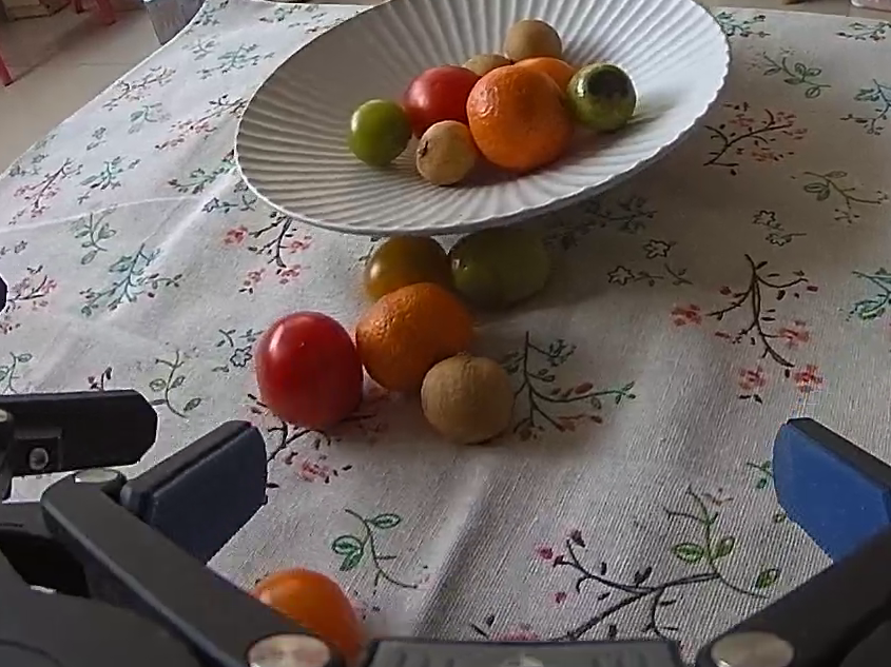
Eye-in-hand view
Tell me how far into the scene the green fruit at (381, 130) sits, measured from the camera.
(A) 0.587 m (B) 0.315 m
(B)
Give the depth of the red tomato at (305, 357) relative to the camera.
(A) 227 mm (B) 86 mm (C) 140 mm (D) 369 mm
(A)
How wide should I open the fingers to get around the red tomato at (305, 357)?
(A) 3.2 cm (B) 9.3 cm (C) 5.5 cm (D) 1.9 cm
(A)
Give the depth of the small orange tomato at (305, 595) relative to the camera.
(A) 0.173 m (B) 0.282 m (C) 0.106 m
(A)
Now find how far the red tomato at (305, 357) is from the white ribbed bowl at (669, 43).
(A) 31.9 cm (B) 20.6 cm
(B)
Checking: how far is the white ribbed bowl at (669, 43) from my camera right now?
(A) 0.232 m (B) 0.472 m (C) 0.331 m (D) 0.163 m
(C)
